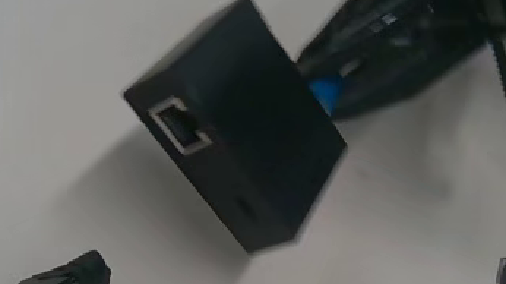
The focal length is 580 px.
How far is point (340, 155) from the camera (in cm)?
18.6
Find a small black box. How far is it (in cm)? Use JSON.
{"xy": [227, 103], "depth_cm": 15.8}
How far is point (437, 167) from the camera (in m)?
0.268
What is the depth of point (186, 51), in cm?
15.4
